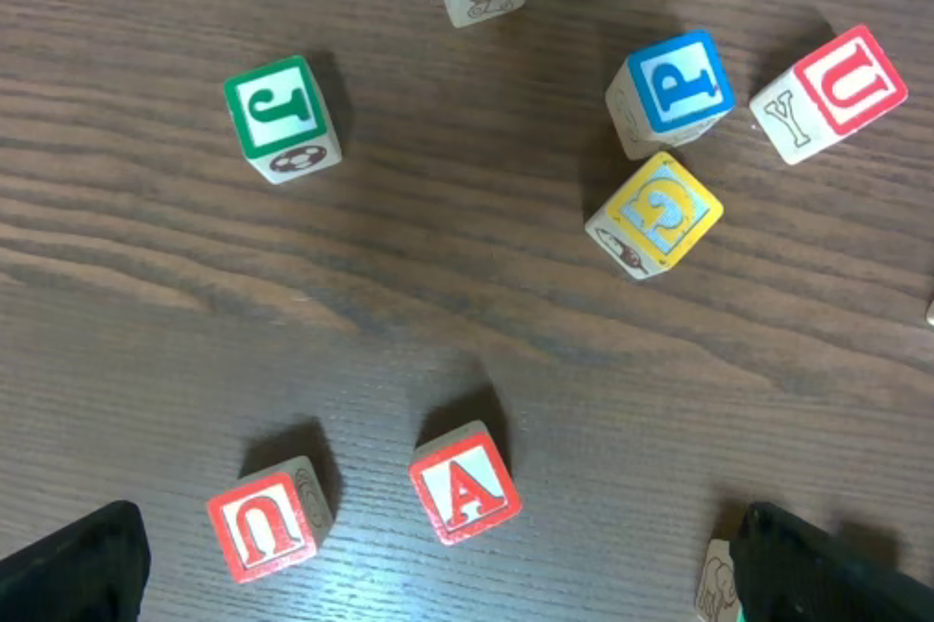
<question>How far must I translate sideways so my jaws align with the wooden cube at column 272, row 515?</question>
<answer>53mm to the left.</answer>
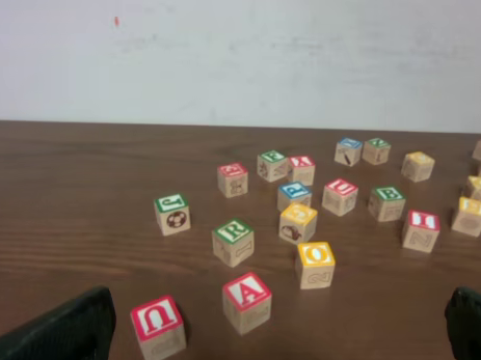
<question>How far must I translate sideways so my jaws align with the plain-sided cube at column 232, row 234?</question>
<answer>43mm to the left.</answer>
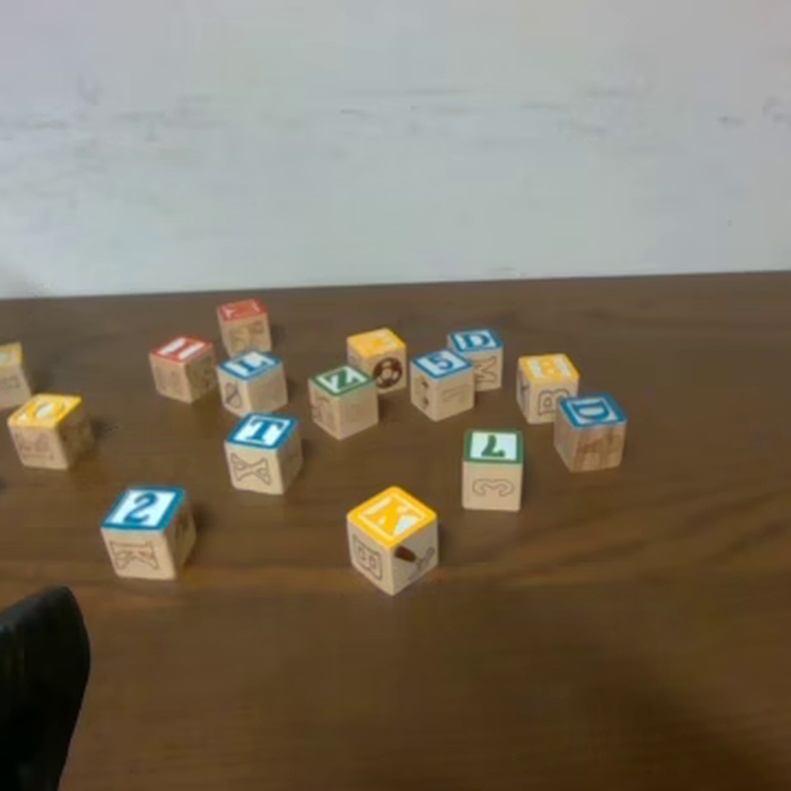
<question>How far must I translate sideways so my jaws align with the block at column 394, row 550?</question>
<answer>20mm to the left.</answer>
